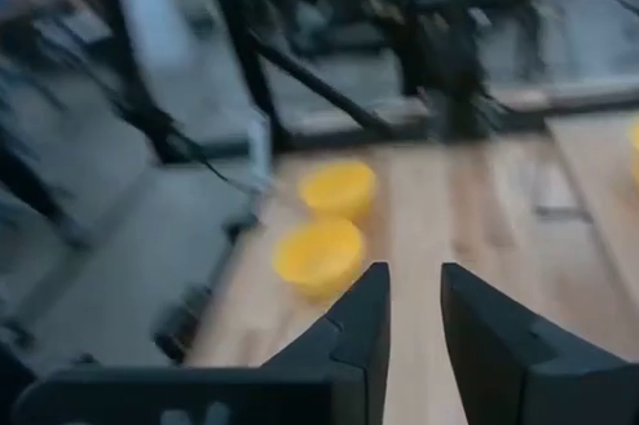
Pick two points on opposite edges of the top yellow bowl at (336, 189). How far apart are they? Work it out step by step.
Physical size ≈ 12.2 cm
Edges: (300, 184), (374, 193)
Apparent size = √((374 - 300)² + (193 - 184)²) = 75 px
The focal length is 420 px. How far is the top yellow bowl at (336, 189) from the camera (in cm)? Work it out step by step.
Distance = focal length · physical size / apparent size = 420 · 12.2 / 75 = 68.3 cm
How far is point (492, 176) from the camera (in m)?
0.684
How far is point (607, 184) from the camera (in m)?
0.402
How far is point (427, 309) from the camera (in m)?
0.501
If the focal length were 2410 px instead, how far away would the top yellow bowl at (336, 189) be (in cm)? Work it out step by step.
Distance = focal length · physical size / apparent size = 2410 · 12.2 / 75 = 392.0 cm
